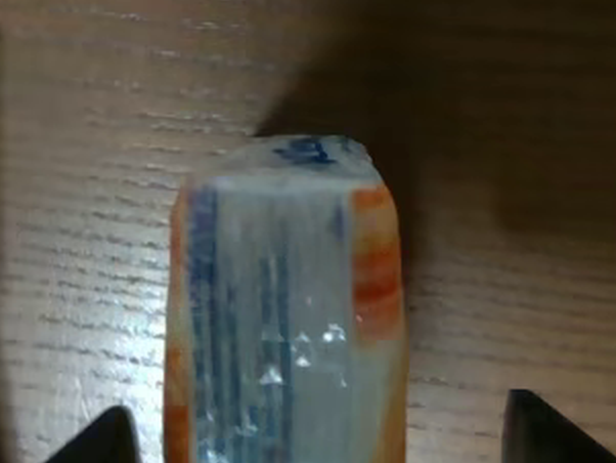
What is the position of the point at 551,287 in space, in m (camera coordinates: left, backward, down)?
(-0.047, -0.128, 0.011)

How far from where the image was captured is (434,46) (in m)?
0.119

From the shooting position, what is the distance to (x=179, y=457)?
8.2 centimetres

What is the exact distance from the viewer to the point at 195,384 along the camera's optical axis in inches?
3.16

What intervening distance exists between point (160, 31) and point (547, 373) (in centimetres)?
10.0

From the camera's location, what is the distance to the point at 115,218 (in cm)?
13.2

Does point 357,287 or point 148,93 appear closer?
point 357,287

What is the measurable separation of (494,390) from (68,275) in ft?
0.292

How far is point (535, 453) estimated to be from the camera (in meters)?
0.082

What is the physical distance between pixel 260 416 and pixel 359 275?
20 mm

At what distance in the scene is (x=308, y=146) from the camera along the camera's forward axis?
10.8 cm

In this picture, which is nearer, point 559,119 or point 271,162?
point 271,162

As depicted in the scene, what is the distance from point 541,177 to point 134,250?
3.15 inches

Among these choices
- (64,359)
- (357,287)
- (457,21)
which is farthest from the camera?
(64,359)

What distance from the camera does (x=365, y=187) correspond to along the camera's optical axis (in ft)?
0.256

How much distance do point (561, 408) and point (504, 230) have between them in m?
0.039

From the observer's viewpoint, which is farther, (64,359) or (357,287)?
(64,359)

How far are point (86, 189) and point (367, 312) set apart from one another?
75 millimetres

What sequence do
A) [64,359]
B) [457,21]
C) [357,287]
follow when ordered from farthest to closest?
[64,359], [457,21], [357,287]

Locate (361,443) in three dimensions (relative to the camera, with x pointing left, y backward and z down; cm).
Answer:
(-0.6, -8.0, 2.5)

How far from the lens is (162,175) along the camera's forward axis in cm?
12.9

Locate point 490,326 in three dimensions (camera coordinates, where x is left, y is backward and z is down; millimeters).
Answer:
(-36, -130, 19)

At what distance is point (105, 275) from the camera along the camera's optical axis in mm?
135
